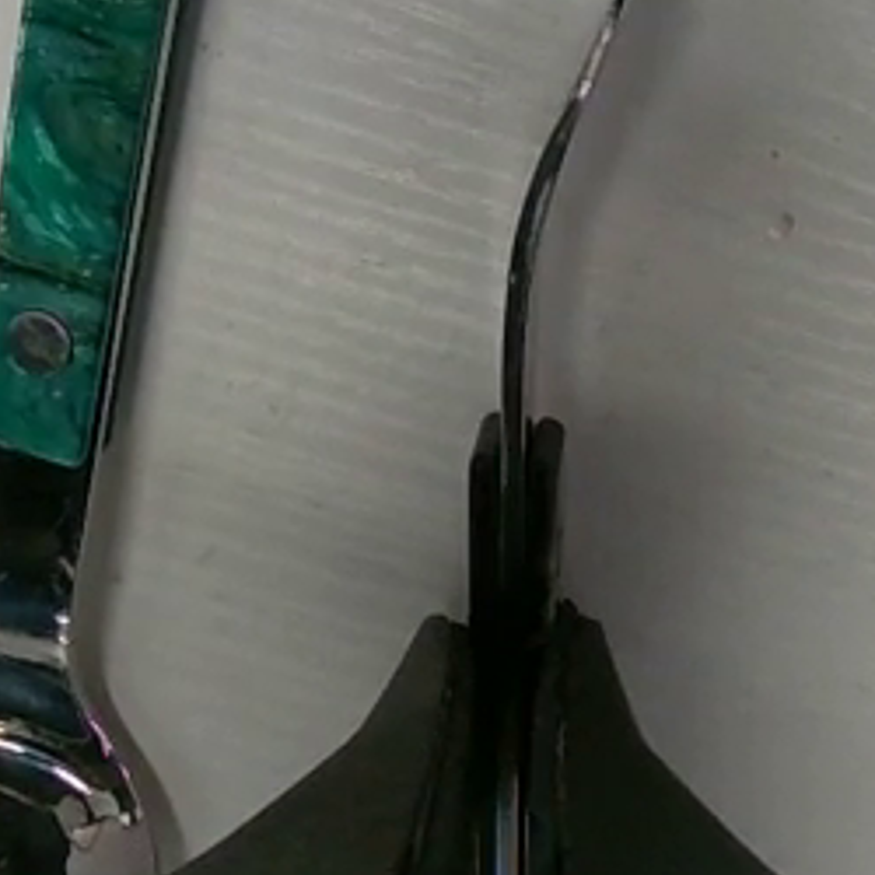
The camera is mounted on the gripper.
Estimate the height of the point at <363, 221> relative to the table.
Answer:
0.0 in
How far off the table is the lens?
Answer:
5.1 in
